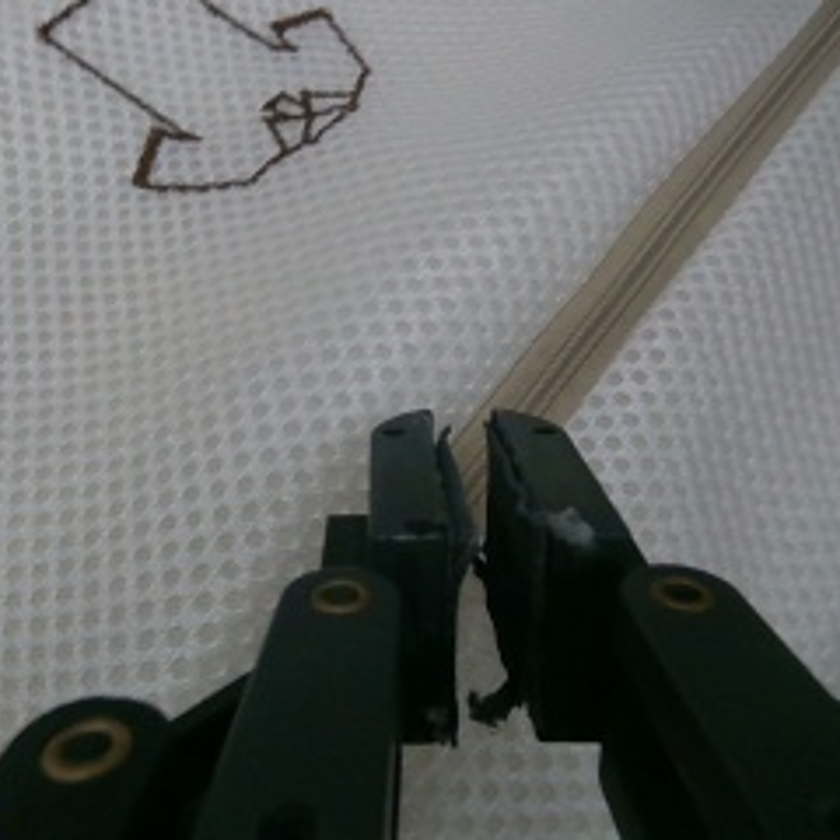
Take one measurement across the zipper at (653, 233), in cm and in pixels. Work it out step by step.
Real size ≈ 1.3 cm
Edge pixels: (635, 219), (684, 259)
Size in the image = sqrt((684 - 635)^2 + (259 - 219)^2) = 63 px
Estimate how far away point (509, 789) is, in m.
0.094
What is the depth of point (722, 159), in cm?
16.1
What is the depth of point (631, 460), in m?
0.115
